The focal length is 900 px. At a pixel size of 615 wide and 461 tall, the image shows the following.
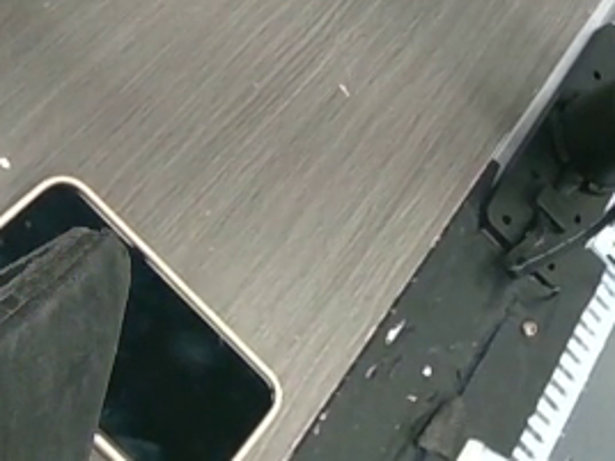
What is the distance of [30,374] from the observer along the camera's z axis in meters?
0.116

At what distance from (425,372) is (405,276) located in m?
0.052

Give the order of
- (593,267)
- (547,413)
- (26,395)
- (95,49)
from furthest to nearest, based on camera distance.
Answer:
(593,267)
(547,413)
(95,49)
(26,395)

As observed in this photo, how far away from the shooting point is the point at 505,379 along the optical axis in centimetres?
50.8

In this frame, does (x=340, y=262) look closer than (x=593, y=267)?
Yes

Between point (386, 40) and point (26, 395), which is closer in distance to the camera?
point (26, 395)

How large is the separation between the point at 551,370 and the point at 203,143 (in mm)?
242

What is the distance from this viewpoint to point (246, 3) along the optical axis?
0.487m

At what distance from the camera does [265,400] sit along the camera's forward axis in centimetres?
43.5

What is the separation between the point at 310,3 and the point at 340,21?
0.020m

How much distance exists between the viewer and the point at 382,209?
49.8 centimetres

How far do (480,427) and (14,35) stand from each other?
311 mm

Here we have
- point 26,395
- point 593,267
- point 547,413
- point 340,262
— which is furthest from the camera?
point 593,267

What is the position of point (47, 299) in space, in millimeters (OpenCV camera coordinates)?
(-33, 8, 120)

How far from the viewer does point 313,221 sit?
1.565ft

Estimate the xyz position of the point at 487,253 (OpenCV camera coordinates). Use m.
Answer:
(0.106, 0.013, 0.524)

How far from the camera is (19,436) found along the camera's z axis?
113 mm

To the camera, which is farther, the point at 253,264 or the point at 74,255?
the point at 253,264

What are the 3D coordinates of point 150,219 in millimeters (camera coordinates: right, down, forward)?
(-74, -6, 439)

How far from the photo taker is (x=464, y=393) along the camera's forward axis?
495 millimetres

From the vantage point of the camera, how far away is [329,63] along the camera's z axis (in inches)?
19.79

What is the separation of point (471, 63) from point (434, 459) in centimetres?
23.7

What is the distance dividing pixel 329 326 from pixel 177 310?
0.084 meters
